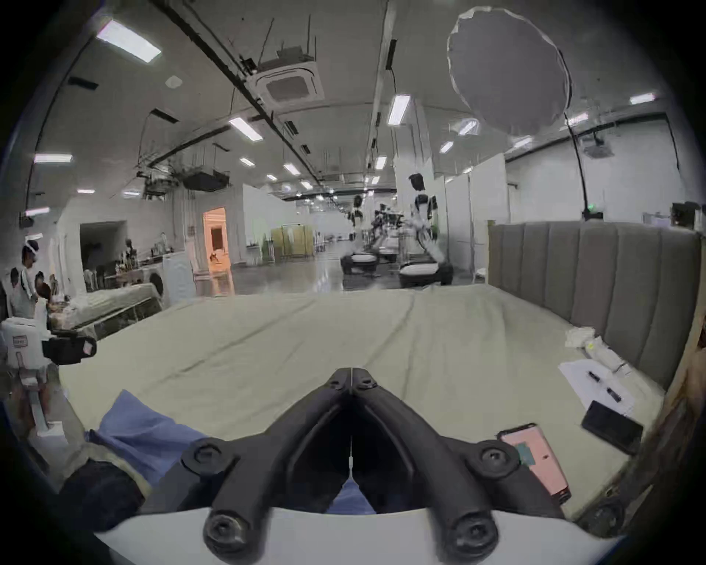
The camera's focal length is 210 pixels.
Input: How far back from the lens is the point at 371,259?
[A] 3.9 meters
[B] 8.5 meters
Output: [A] 3.9 meters
Input: How far back from the lens is the point at 344,230?
[A] 7.8 meters
[B] 15.3 meters
Output: [A] 7.8 meters
Input: How far back from the lens is the point at 531,272?
[A] 0.3 meters
[B] 0.2 meters
[C] 0.1 meters
[D] 0.7 meters
Output: [D] 0.7 meters
Input: How far back from the lens is the point at 393,253?
[A] 3.1 meters
[B] 5.0 meters
[C] 8.0 meters
[D] 12.9 meters
Output: [B] 5.0 meters
Input: How far back from the lens is the point at 356,131?
[A] 3.5 meters
[B] 1.9 meters
[C] 6.5 meters
[D] 1.0 meters
Output: [C] 6.5 meters
